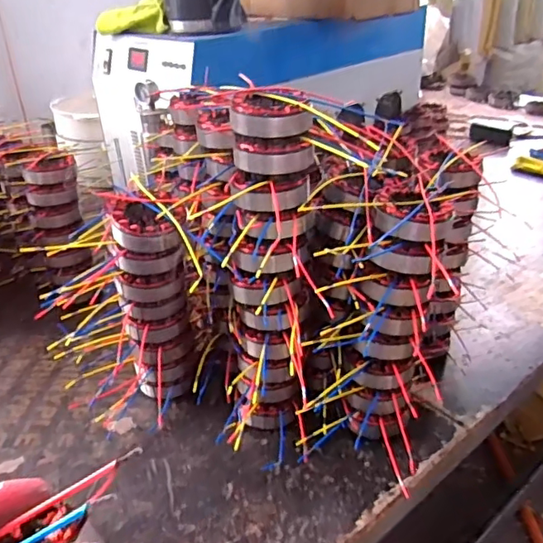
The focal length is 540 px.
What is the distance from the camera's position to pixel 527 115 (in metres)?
1.879

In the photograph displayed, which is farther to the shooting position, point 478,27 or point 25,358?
point 478,27

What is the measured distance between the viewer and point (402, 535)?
102.8cm

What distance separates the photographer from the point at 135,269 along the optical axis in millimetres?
636

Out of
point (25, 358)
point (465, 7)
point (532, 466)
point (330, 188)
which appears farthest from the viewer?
point (465, 7)

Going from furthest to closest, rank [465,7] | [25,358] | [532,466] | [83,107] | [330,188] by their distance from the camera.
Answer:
[465,7] → [83,107] → [532,466] → [25,358] → [330,188]

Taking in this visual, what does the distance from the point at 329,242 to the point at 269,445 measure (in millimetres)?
271

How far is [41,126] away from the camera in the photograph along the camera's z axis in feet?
5.154

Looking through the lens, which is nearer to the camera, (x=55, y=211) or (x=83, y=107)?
(x=55, y=211)

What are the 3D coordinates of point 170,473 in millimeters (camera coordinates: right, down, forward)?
(-123, 246, 660)

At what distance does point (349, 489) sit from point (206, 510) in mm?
166

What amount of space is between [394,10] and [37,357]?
967mm

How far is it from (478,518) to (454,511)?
4.4 cm

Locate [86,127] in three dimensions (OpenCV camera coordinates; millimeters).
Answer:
(-465, -361, 1366)

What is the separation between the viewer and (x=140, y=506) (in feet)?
2.045

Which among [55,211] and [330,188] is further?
[55,211]

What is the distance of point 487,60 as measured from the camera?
2.622m

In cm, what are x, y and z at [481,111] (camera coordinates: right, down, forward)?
(72.5, -55.4, 187.8)

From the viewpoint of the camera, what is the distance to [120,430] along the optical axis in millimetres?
739

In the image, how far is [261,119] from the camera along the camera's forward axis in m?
0.552

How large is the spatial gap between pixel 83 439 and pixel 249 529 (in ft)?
0.855

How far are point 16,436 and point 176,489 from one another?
24.7cm

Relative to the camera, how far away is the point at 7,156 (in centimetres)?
92.2
